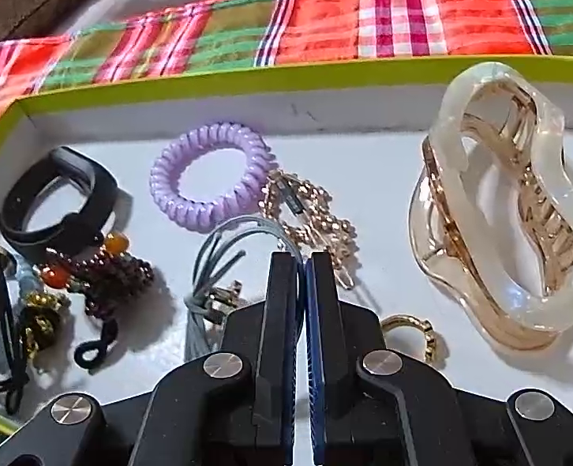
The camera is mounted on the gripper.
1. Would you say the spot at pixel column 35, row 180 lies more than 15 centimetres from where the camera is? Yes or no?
yes
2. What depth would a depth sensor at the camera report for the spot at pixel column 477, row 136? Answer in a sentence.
The z-distance from the camera to the spot at pixel column 477, row 136 is 15.9 centimetres.
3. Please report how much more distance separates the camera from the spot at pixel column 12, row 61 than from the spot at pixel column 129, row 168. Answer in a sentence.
The distance from the camera to the spot at pixel column 12, row 61 exceeds that to the spot at pixel column 129, row 168 by 9.0 centimetres.
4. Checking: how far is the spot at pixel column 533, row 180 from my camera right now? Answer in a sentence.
The distance between the lens and the spot at pixel column 533, row 180 is 13.8 centimetres.
